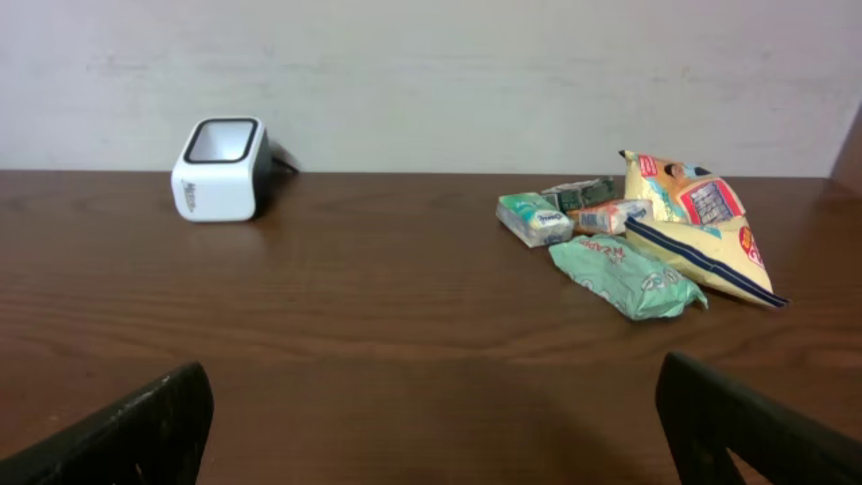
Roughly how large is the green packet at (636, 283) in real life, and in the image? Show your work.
Real size ≈ 10.4 cm
Endpoints: (571, 240), (680, 312)
Size in pixels = sqrt((680 - 571)^2 + (312 - 240)^2) = 131 px
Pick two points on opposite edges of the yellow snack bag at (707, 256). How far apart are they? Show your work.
Real size ≈ 5.4 cm
Endpoints: (699, 281), (720, 223)
Size in pixels = sqrt((720 - 699)^2 + (281 - 223)^2) = 62 px
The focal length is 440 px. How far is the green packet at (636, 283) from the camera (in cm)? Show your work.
Depth = focal length * real size / size in pixels = 440 * 10.4 / 131 = 34.9 cm
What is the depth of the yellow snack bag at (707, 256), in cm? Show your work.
Depth = focal length * real size / size in pixels = 440 * 5.4 / 62 = 38.3 cm
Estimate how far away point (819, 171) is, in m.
0.603
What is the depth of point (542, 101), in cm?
56.5
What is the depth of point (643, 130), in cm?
58.1
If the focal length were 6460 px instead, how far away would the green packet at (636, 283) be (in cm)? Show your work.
Depth = focal length * real size / size in pixels = 6460 * 10.4 / 131 = 512.9 cm
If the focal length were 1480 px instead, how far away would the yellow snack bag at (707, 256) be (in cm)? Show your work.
Depth = focal length * real size / size in pixels = 1480 * 5.4 / 62 = 128.9 cm
